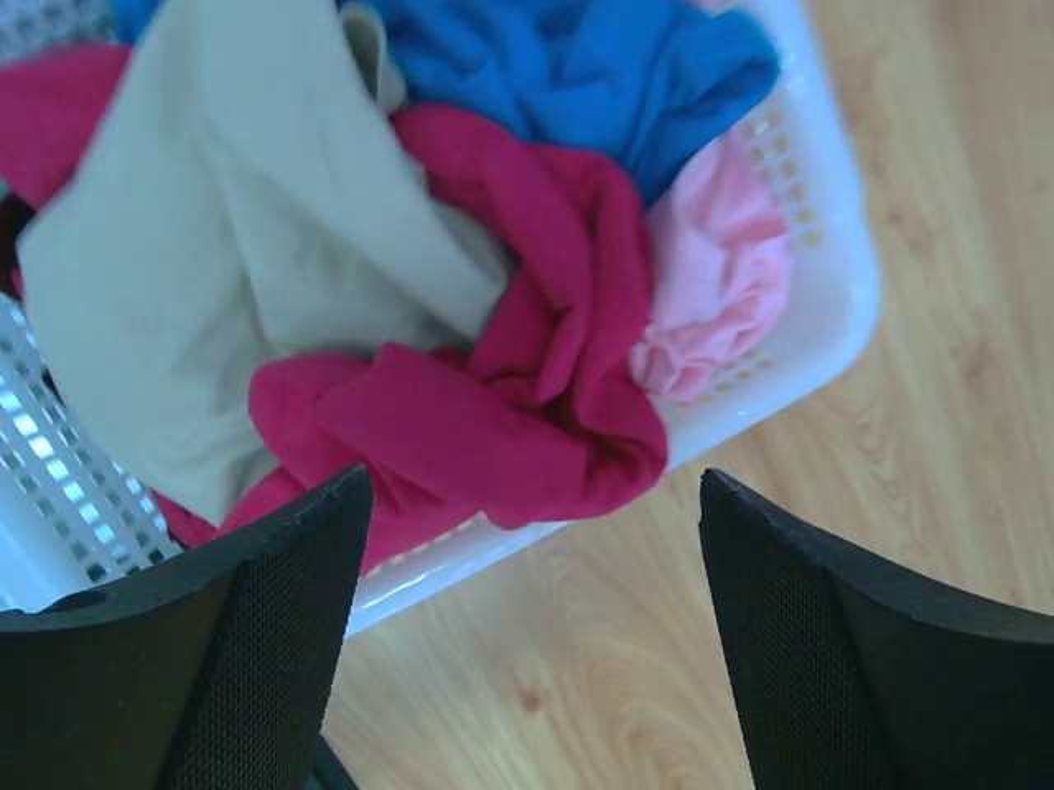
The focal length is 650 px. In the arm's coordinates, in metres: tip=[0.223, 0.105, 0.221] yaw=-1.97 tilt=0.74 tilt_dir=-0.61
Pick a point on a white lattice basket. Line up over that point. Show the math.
White lattice basket: pixel (832, 288)
Going straight down, the gripper lands at: (499, 438)
Error right in the image ≈ 0.143 m
Error up in the image ≈ 0.050 m
Image right, in the arm's axes = (cos(yaw), sin(yaw)) = (cos(-1.97), sin(-1.97)) = (-0.389, -0.921)
Image up, in the arm's axes = (-sin(yaw), cos(yaw)) = (0.921, -0.389)
Move = error right × image right + error up × image up = 0.143 × (-0.389, -0.921) + 0.050 × (0.921, -0.389) = (-0.010, -0.151) m
Target = tip + move = (0.223, 0.105) + (-0.010, -0.151) = (0.213, -0.046) m
Distance to move = √((-0.010)² + (-0.151)²) = 0.151 m
Lined up before the move (within 0.02 m)? 0.151 ≥ 0.02, so no
